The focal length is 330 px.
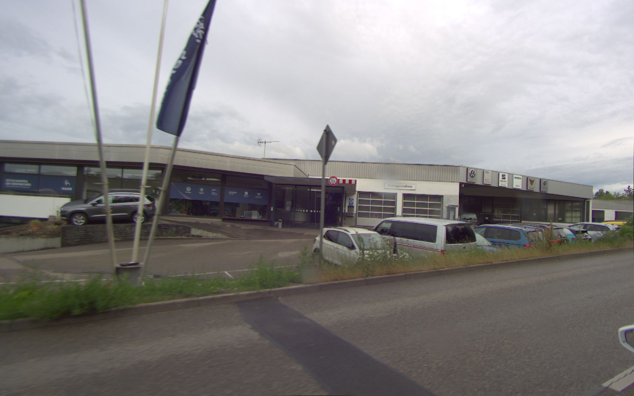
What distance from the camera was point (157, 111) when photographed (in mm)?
5427

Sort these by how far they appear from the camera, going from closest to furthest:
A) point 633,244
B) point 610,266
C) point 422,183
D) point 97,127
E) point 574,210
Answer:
1. point 97,127
2. point 610,266
3. point 633,244
4. point 422,183
5. point 574,210

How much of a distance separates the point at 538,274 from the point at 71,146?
948 inches

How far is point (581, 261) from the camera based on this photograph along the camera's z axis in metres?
8.83

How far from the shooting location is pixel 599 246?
1111 centimetres

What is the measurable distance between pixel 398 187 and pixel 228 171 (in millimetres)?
14773

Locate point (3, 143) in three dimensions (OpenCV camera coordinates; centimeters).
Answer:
(-1980, -341, 2035)

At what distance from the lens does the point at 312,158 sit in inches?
1172

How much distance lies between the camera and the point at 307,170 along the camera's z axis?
29.7 meters

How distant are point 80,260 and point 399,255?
1131 cm

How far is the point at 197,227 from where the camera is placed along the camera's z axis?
18.9 meters

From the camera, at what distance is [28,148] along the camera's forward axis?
2014 cm

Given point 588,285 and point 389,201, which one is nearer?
point 588,285

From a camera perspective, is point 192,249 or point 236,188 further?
point 236,188

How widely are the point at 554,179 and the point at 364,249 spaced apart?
35328mm

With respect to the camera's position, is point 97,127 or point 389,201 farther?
point 389,201

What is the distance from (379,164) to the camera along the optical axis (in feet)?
95.4

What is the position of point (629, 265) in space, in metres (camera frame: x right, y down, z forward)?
(7.80, 1.58, 8.17)

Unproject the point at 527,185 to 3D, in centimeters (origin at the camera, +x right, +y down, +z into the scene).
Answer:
(2056, -142, 3206)

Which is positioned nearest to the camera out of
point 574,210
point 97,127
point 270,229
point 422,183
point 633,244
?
point 97,127

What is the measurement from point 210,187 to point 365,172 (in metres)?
13.6

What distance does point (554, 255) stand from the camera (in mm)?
9608

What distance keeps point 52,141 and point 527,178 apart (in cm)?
3896
